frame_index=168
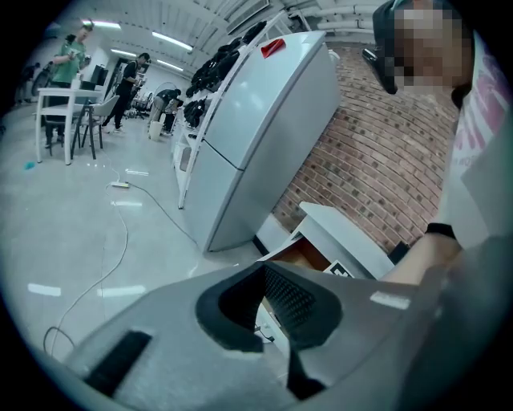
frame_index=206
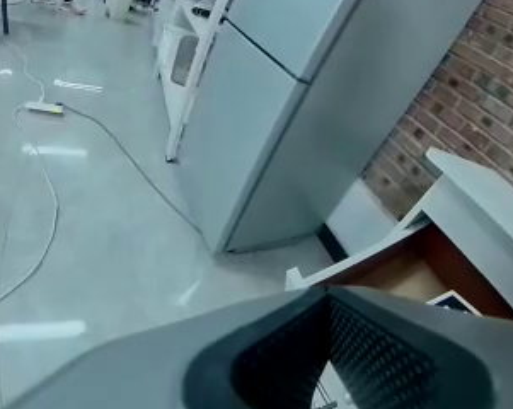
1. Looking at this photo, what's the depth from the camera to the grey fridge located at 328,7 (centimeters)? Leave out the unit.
43.0
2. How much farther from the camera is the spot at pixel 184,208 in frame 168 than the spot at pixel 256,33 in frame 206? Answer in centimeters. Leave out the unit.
36.9
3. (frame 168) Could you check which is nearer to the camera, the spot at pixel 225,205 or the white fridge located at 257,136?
white fridge located at 257,136
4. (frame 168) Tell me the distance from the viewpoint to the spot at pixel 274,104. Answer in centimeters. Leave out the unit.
42.6
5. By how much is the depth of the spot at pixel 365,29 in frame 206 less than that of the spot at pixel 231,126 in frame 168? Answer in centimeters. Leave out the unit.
9.8
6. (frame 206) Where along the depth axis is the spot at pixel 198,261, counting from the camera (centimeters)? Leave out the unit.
90.0
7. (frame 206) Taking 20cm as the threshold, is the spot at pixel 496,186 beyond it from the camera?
yes
